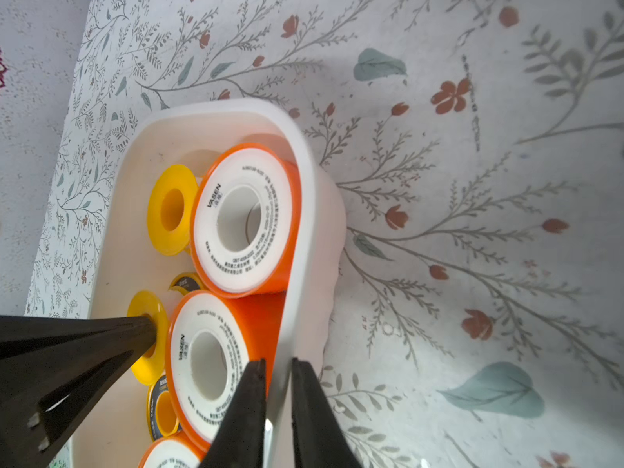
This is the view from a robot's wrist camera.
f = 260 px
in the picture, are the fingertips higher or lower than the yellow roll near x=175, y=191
lower
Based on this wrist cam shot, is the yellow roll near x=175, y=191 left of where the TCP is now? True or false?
true
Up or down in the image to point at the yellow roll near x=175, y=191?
up
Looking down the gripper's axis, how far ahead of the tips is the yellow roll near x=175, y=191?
11.0 centimeters
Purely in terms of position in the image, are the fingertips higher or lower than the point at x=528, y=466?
higher
